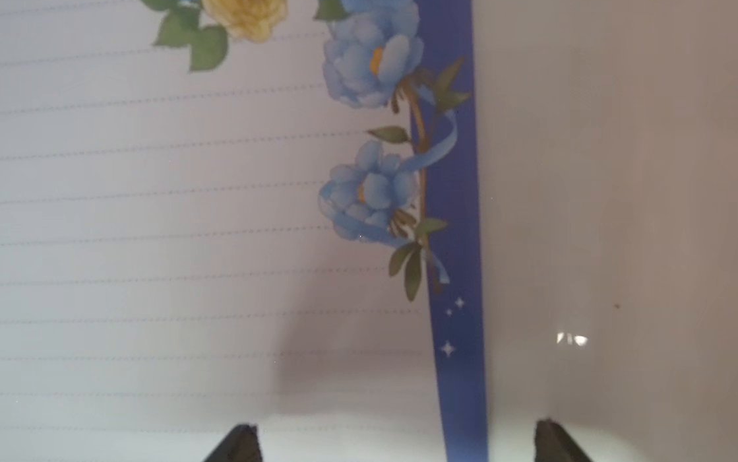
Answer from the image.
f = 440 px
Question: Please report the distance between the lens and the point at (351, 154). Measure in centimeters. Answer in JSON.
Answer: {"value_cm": 9.6}

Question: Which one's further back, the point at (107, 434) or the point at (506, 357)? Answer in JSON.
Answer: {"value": "point at (107, 434)"}

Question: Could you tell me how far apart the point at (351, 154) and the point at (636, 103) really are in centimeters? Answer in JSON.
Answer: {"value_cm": 5.9}

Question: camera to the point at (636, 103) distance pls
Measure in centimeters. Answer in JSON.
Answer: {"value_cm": 8.3}

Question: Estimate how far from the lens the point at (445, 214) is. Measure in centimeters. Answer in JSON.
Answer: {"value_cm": 9.7}

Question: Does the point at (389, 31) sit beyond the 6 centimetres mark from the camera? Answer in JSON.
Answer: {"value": true}

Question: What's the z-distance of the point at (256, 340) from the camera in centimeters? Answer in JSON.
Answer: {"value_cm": 11.4}

